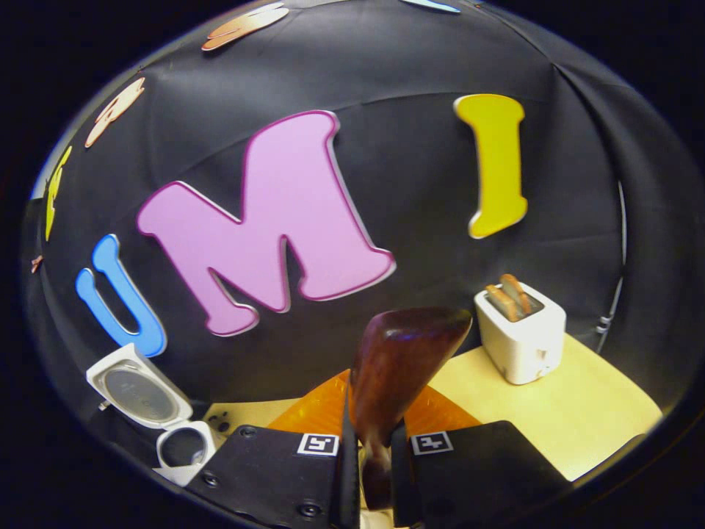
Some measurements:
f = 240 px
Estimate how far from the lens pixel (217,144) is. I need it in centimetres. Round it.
25 cm

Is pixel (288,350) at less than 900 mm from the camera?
yep

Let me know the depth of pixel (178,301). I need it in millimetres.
338 mm

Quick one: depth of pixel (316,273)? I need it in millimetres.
347 mm

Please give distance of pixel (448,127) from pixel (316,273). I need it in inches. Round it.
13 in

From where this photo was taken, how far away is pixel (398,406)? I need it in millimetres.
63 mm

